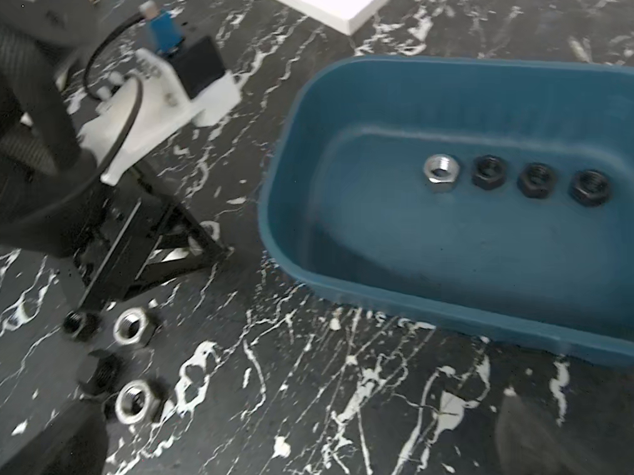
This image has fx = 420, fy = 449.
which way do i move the gripper sideways to get away from the dark blue-green plastic storage box at <627, 280>? left
Hey, how would you shift the dark blue-green plastic storage box at <627, 280> so it ends up where the dark nut at <535, 182> is? Use the camera's left/right, up/down and forward/back. (Unit: cm) 3.2 to the left, 5.5 up, 4.2 forward
